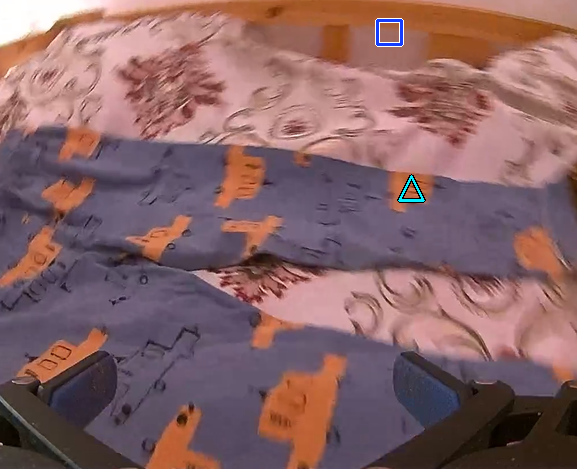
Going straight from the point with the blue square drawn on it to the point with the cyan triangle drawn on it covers 39.1 cm.
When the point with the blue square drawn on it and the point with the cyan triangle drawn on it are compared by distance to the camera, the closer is the point with the cyan triangle drawn on it.
